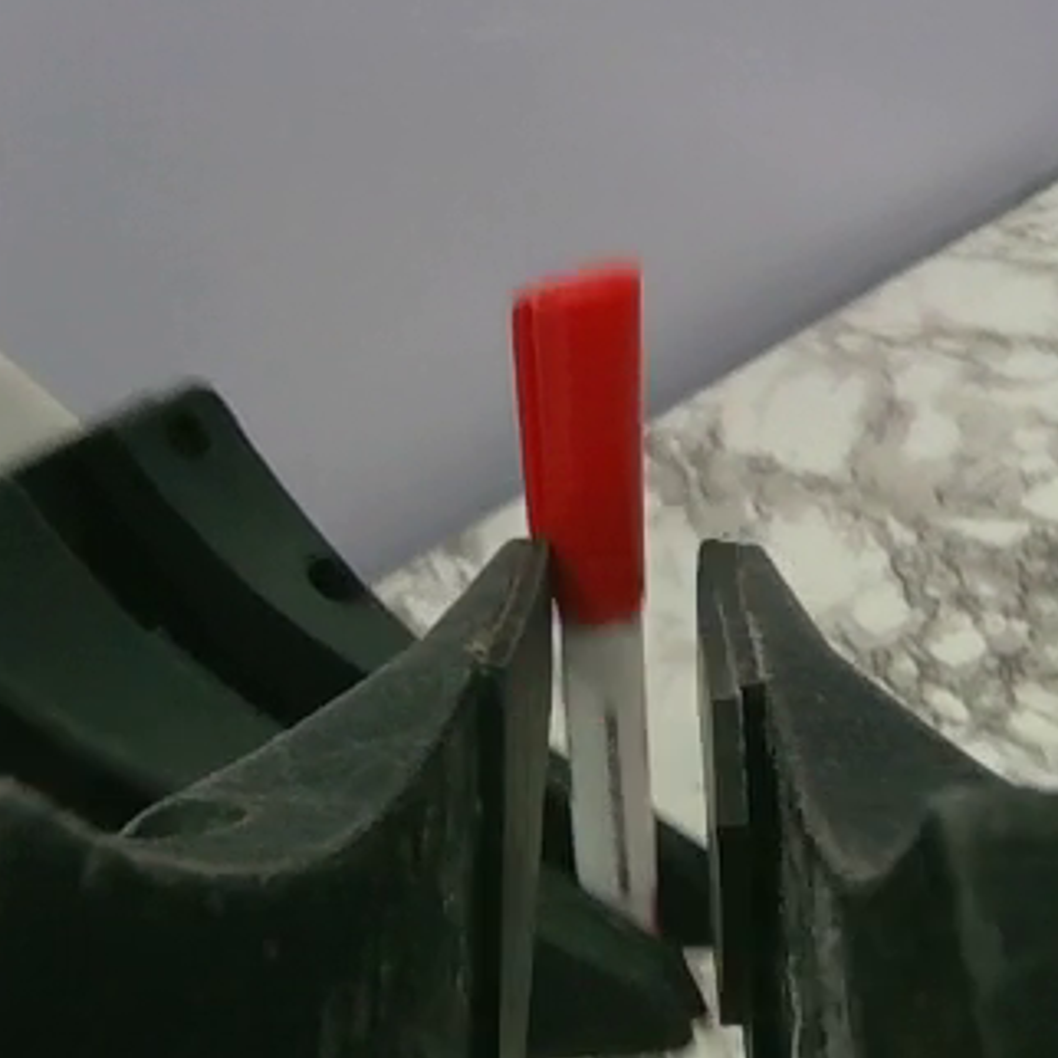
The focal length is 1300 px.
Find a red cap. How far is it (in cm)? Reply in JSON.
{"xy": [576, 320], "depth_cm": 13.6}
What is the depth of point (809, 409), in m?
0.714
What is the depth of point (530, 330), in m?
0.137
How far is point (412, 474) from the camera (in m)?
0.741
